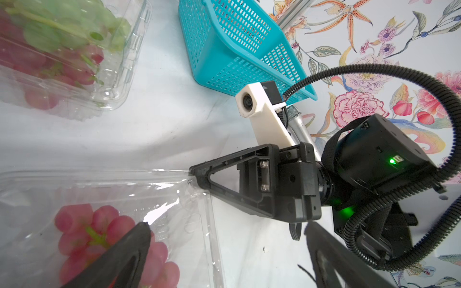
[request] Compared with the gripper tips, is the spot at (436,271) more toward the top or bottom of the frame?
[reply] bottom
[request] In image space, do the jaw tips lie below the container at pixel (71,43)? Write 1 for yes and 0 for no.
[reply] 1
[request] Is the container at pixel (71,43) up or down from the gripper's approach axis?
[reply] up
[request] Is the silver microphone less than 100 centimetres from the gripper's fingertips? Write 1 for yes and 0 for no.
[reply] 1
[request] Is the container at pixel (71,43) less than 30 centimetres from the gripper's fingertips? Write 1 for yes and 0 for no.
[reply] 1
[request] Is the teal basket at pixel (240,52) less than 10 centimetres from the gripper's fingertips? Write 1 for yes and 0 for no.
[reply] 0
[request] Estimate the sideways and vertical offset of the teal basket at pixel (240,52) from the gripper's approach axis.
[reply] right 1.6 centimetres, up 8.9 centimetres
